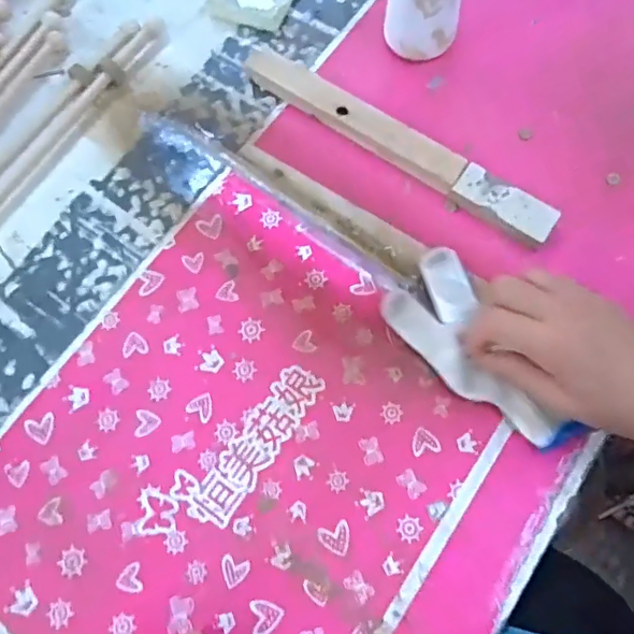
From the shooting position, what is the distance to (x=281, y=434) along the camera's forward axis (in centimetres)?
43.6

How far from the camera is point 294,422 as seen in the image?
1.439ft

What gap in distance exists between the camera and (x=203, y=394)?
0.447 m

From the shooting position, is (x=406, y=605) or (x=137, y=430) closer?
(x=406, y=605)

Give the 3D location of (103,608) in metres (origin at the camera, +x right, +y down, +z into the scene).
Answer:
(-0.140, 0.191, 0.400)

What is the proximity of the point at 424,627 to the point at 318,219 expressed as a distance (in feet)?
0.981

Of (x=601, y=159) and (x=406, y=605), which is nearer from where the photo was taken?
(x=406, y=605)

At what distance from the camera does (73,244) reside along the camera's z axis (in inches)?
19.27

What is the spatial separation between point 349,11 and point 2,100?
328mm

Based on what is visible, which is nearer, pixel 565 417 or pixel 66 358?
pixel 565 417

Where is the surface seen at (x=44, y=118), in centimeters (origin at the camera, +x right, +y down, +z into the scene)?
(-24.4, -17.8, 53.5)

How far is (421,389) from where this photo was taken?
44.4 centimetres

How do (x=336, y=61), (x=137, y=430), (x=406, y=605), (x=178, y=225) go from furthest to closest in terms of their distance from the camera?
1. (x=336, y=61)
2. (x=178, y=225)
3. (x=137, y=430)
4. (x=406, y=605)

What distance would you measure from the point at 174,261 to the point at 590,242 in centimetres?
32.7

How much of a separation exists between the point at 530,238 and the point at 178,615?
365mm

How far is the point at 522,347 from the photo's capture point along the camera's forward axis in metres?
0.402

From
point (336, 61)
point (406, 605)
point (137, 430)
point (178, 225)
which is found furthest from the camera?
point (336, 61)

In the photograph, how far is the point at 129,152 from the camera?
517 millimetres

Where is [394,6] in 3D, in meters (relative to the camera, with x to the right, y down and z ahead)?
(0.065, -0.258, 0.501)

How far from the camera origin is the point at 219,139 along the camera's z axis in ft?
1.700

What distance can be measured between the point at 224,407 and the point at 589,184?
342mm

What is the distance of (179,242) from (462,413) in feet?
0.835

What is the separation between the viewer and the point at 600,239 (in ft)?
1.583
